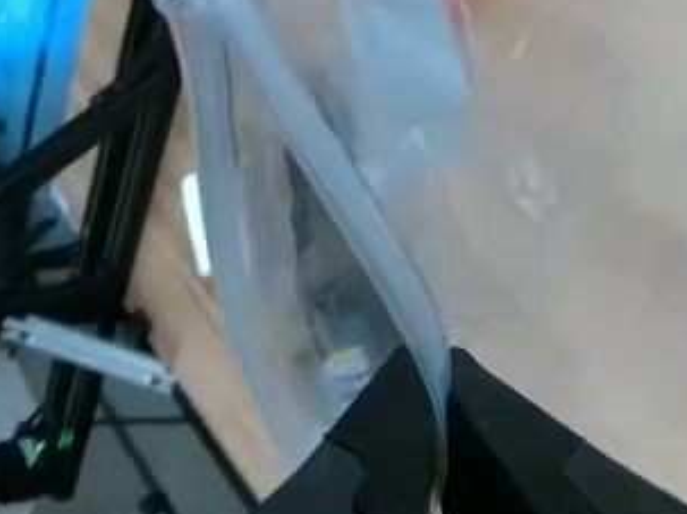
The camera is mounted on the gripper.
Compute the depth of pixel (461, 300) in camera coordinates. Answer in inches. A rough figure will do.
approximately 16 in
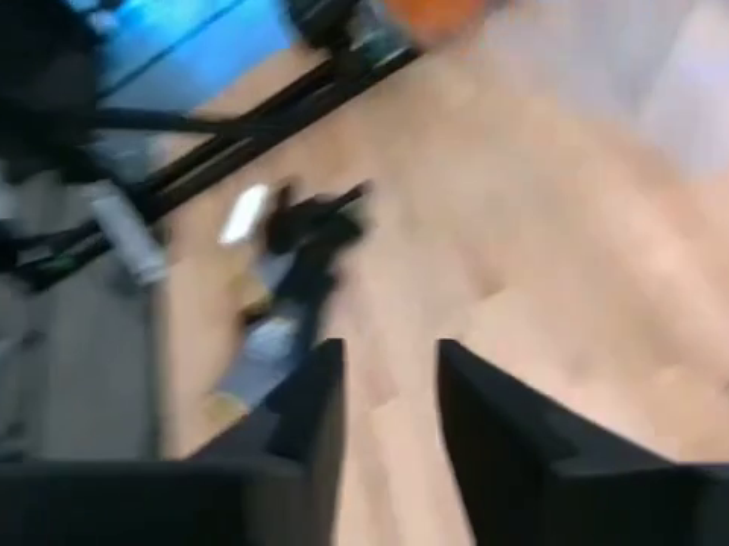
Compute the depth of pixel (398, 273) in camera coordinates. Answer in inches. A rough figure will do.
approximately 20 in
